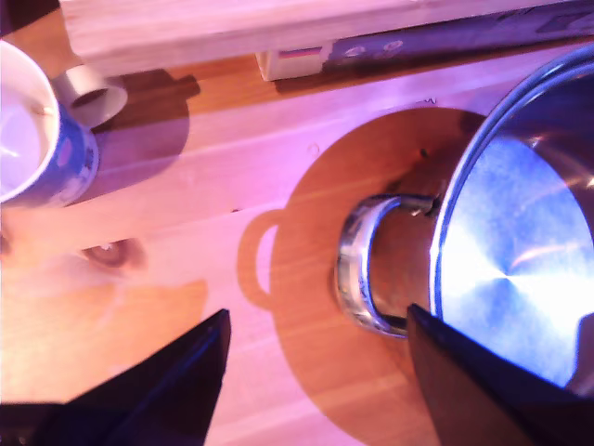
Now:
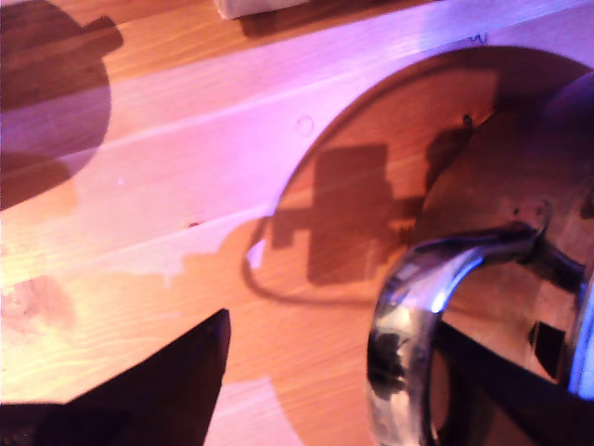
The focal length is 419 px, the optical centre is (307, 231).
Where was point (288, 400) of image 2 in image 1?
[290, 342]
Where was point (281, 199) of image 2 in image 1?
[292, 197]
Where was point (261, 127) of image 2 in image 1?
[284, 149]
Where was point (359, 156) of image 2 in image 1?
[349, 172]
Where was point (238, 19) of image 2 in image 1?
[273, 81]
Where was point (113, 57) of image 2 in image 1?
[193, 100]
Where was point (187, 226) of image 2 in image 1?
[231, 211]
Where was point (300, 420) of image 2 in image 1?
[298, 359]
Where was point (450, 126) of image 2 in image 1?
[410, 156]
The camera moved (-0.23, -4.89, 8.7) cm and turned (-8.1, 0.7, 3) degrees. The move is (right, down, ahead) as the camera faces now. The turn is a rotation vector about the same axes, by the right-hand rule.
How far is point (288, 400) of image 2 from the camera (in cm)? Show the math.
Same point in image 1: (290, 342)
Lens distortion: small
Without the rotation = (290, 342) rotated by (8.1, -0.7, -3) degrees = (290, 281)
Shift in y = 281 - 400 = -119 px
Pixels from centre = 281 - 231 = 50 px
Depth = (focal length * move down - pixels from centre * move ahead) / shift = (419 * (-4.89) - 50 * 8.7) / (-119) = (-2048.91 - 435) / (-119) = -2483.91 / (-119) = 20.9 cm
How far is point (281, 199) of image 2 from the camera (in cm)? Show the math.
Same point in image 1: (292, 197)
Lens distortion: small
Without the rotation = (292, 197) rotated by (8.1, -0.7, -3) degrees = (283, 137)
Shift in y = 137 - 199 = -62 px
Pixels from centre = 137 - 231 = -94 px
Depth = (focal length * move down - pixels from centre * move ahead) / shift = (419 * (-4.89) - (-94) * 8.7) / (-62) = (-2048.91 - (-817.8)) / (-62) = -1231.11 / (-62) = 19.9 cm
